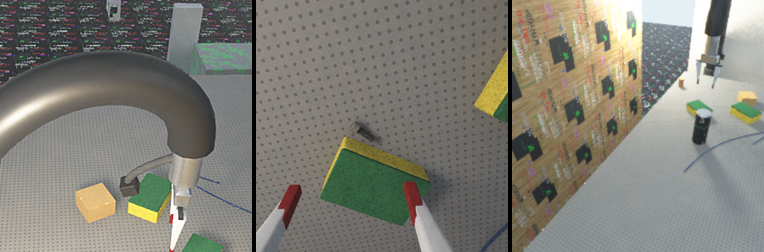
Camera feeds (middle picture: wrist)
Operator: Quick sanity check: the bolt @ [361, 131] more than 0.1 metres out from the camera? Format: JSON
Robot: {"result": true}
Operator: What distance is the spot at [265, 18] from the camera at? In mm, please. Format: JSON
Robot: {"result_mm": 167}
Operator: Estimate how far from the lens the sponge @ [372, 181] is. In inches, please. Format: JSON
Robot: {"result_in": 8.0}
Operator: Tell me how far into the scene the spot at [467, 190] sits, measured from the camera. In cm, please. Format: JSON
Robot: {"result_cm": 26.1}
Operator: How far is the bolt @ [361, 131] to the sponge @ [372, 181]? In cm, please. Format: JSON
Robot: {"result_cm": 5.4}
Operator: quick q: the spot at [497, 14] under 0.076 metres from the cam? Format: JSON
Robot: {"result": false}
